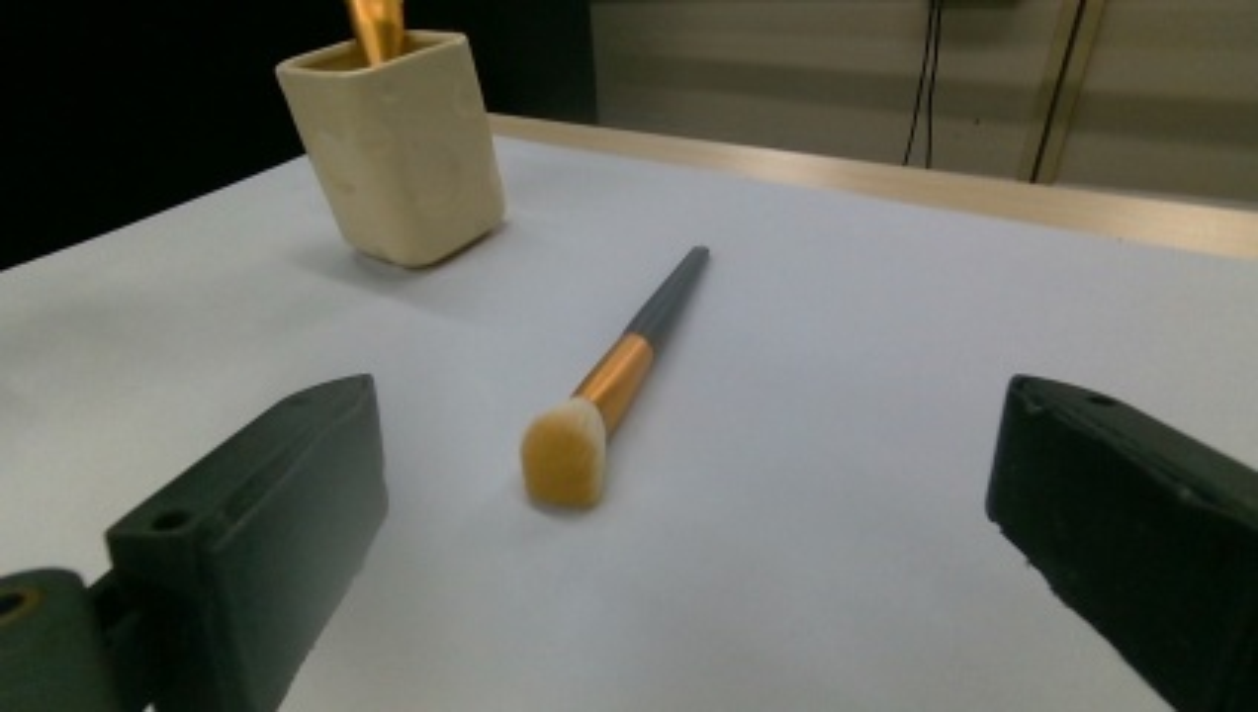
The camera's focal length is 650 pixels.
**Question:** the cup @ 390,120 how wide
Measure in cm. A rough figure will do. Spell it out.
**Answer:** Ten centimetres

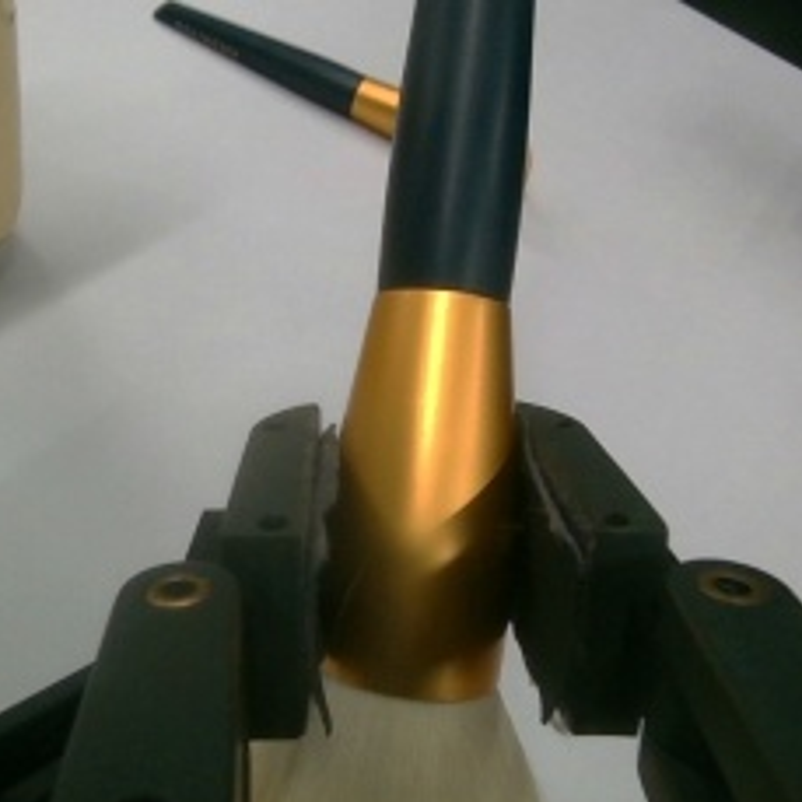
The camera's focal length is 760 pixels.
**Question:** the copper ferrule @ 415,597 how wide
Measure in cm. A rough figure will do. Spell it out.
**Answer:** Two centimetres

